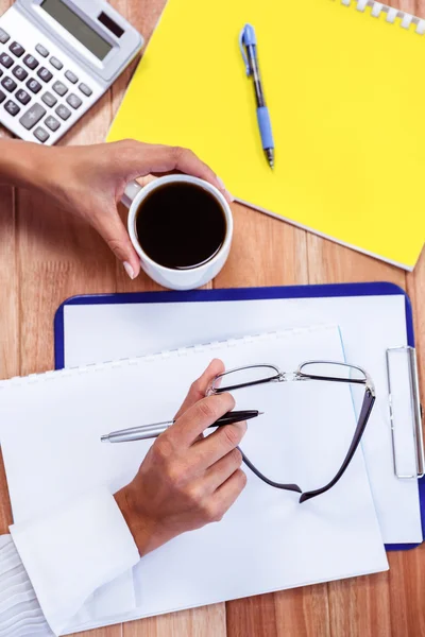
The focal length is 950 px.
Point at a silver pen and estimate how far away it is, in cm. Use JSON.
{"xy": [166, 425], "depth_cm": 78.7}
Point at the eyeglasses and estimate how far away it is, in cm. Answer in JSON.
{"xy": [303, 374], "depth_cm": 81.9}
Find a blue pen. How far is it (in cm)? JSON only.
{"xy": [259, 93], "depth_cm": 87.0}
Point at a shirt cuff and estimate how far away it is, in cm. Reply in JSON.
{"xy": [74, 553], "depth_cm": 80.0}
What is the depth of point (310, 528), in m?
0.85
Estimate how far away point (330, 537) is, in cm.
85.5
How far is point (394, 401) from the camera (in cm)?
86.5
